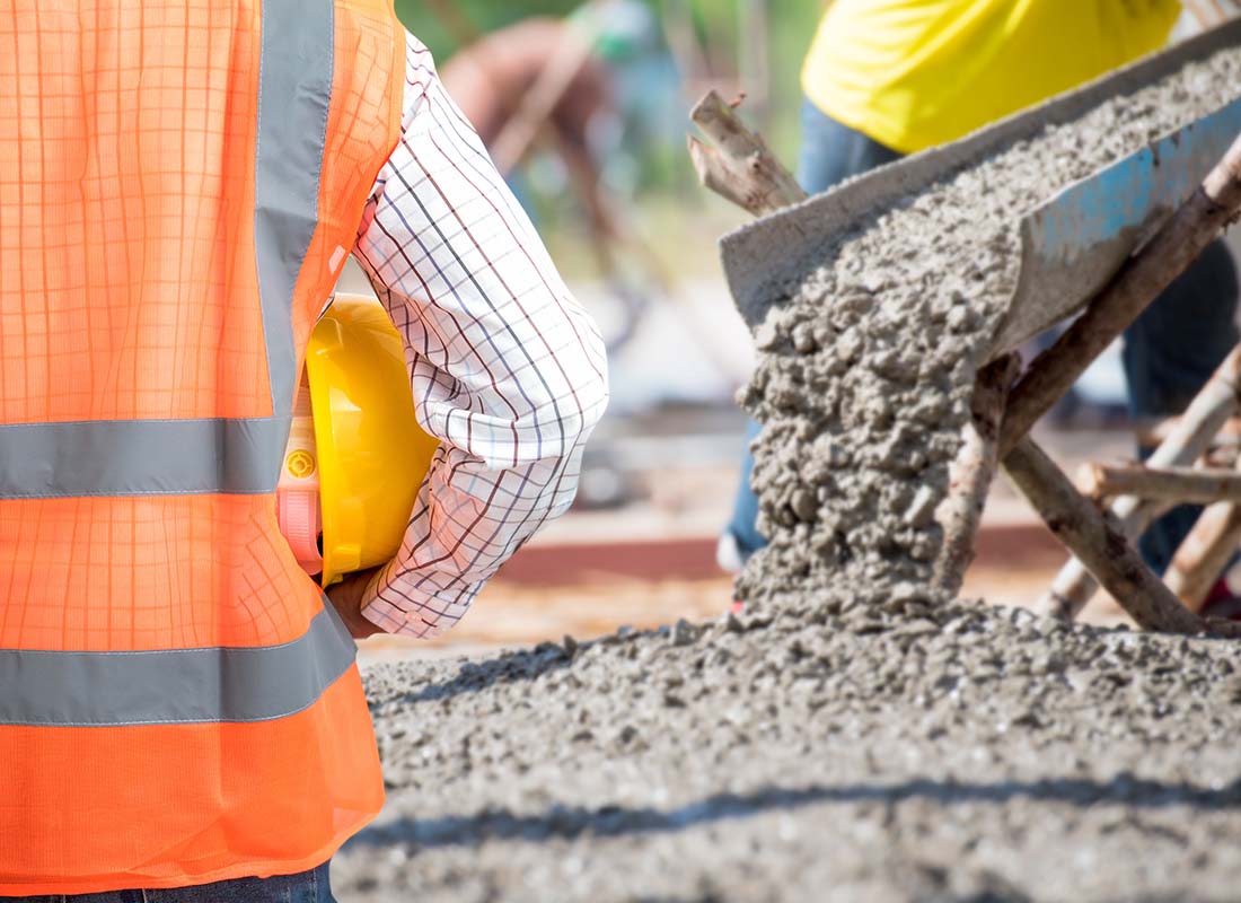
Of the pair the yellow hard hat and the point at <788, 772>, the one farther out is the point at <788, 772>.
Of the point at <90, 420> and the point at <707, 693>, the one nearer the lens is the point at <90, 420>.
From the lens, the plaid shirt sleeve is about 1.73 m away.
